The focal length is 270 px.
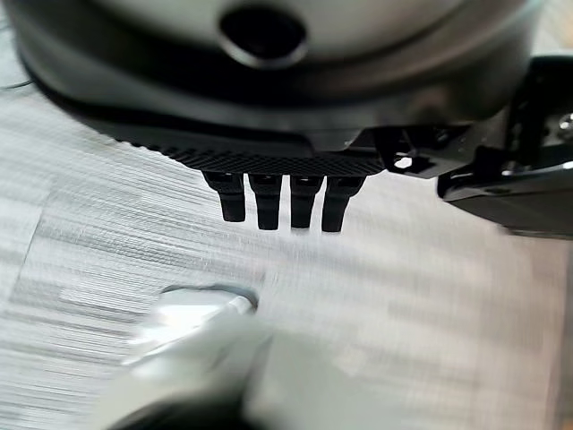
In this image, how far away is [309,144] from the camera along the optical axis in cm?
6.8

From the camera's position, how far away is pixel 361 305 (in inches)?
25.99

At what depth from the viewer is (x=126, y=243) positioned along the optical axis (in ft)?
1.73

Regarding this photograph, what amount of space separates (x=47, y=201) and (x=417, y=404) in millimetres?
935

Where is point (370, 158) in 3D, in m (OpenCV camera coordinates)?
(0.020, -0.019, 0.079)

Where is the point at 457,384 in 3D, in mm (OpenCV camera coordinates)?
(424, 427, 729)

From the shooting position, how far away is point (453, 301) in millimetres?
738

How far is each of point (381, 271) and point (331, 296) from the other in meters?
0.15

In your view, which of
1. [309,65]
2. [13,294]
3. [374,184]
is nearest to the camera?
[309,65]

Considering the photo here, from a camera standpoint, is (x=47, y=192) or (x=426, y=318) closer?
(x=47, y=192)

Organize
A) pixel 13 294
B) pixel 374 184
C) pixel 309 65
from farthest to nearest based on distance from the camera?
pixel 374 184, pixel 13 294, pixel 309 65

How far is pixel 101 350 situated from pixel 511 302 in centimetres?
102.0

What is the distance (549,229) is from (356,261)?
1.849 feet

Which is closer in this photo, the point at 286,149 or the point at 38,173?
the point at 286,149

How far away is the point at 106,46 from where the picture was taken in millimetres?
46

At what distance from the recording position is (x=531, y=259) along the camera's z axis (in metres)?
0.81

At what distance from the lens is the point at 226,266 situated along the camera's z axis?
56.2cm

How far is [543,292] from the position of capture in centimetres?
81.5

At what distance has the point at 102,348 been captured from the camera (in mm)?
506

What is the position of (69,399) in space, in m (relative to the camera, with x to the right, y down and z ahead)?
(-0.418, 0.317, 0.488)

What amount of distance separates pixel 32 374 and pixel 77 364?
7.3cm

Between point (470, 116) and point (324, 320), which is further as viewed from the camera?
point (324, 320)

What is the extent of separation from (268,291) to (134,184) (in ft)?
1.14
